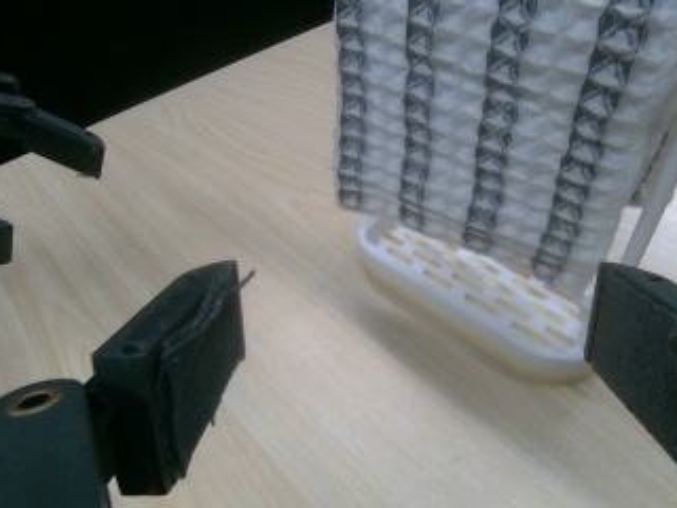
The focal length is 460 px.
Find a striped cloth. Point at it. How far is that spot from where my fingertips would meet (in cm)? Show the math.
Where the fingertips would meet: at (407, 280), depth ≈ 11.2 cm
Striped cloth: at (513, 98), depth ≈ 17.4 cm
Forward = object depth - fingertip depth = 17.4 - 11.2 = 6.2 cm
Right of the fingertips ≈ 4.5 cm
Down from the fingertips ≈ -6.5 cm
Total distance = sqrt(forward^2 + right^2 + down^2) = sqrt(6.2^2 + 4.5^2 + (-6.5)^2) = 10.0 cm
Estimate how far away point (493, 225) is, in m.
0.212
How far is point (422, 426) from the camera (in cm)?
23.4
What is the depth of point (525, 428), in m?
0.229
